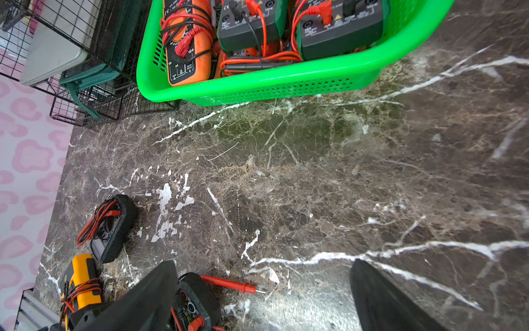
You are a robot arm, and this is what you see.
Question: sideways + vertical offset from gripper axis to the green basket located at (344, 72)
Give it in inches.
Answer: Move 2.6 inches right and 3.3 inches up.

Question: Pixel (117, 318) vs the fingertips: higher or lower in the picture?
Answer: In the picture, pixel (117, 318) appears lower than the fingertips.

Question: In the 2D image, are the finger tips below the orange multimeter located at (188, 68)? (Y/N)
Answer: Y.

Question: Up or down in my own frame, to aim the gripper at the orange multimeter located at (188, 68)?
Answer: It's up in the gripper's frame.

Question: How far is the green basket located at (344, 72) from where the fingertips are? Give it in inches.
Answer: About 6.0 inches.

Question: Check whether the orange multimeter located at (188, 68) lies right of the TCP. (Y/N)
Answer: N

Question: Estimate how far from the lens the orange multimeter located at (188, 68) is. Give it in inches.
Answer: 10.2 inches from the camera.

